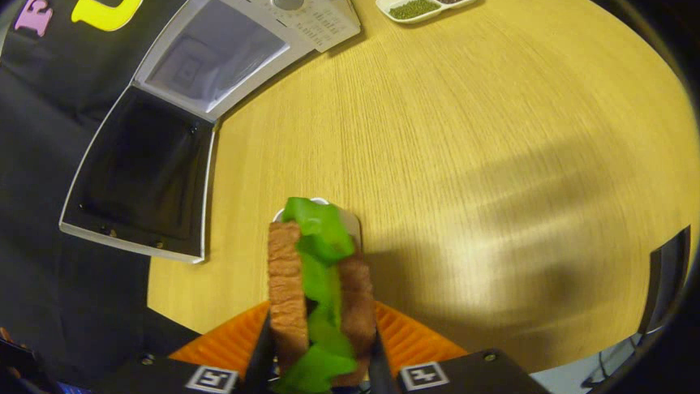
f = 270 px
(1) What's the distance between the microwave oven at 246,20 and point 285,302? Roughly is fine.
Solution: Approx. 42 cm
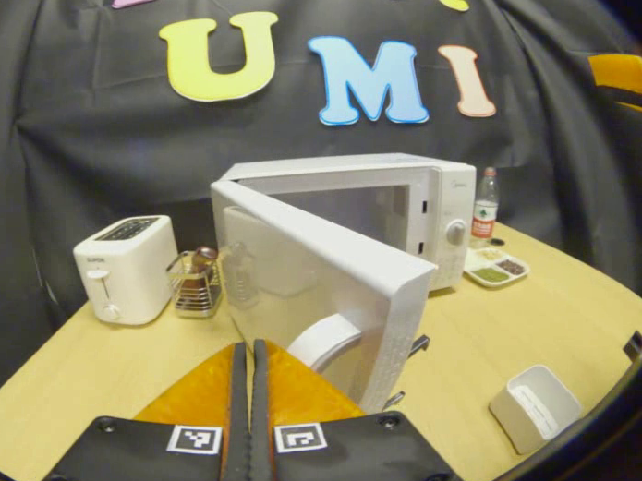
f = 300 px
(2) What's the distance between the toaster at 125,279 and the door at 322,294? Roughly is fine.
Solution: Approx. 40 cm
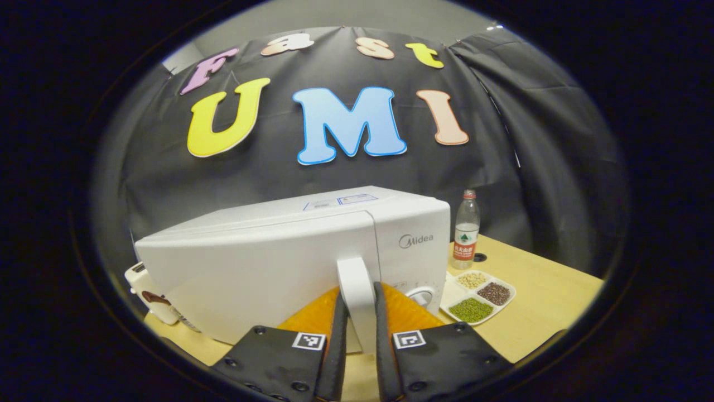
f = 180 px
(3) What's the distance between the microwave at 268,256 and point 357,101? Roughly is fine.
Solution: Approx. 59 cm
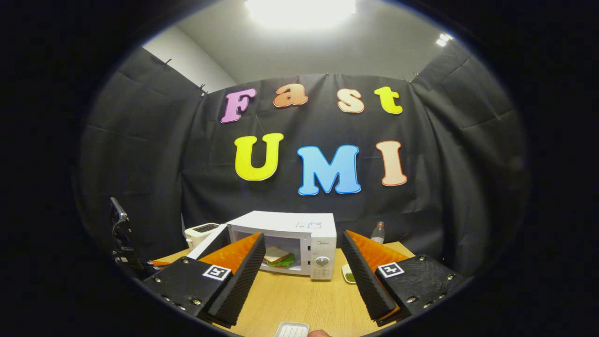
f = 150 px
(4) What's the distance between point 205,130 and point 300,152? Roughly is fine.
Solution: Approx. 79 cm
